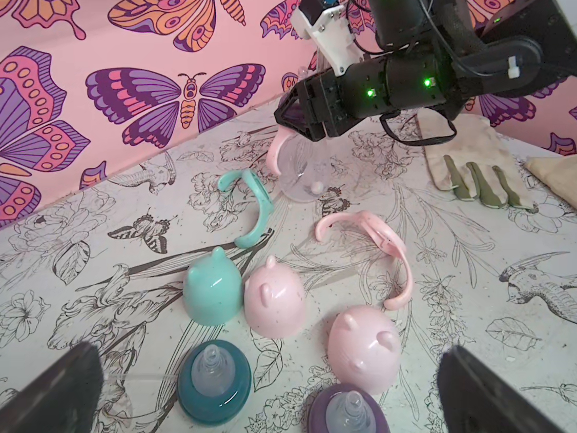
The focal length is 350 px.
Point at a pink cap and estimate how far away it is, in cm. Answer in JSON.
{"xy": [275, 288], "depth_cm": 34.7}
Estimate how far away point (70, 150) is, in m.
0.551
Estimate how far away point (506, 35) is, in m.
0.269
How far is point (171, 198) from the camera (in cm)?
53.8
